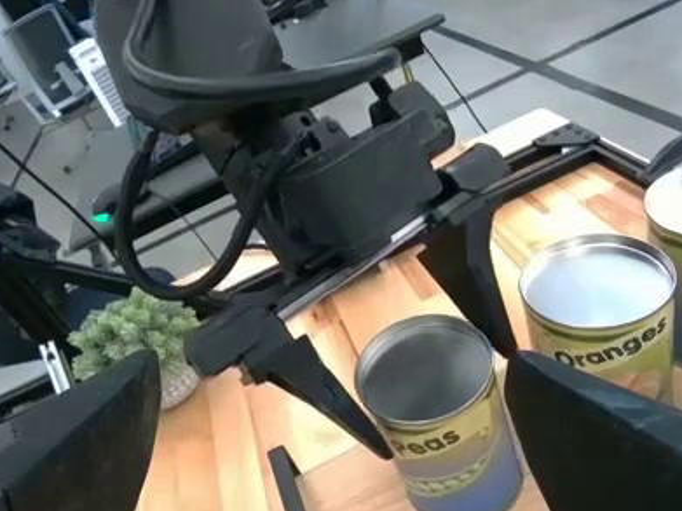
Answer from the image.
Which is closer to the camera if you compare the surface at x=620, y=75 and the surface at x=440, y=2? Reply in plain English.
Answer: Looks like the surface at x=620, y=75.
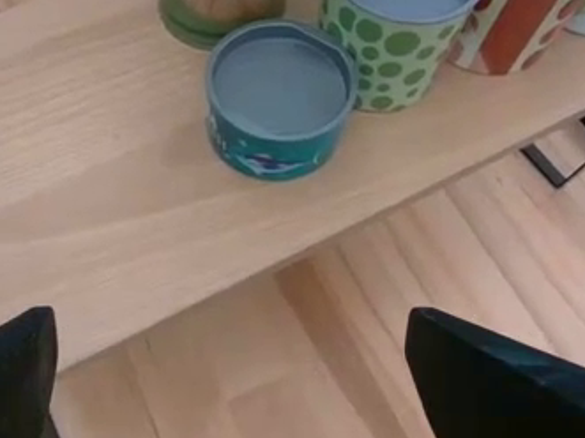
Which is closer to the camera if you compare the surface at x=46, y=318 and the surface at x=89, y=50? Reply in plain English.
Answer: Looks like the surface at x=46, y=318.
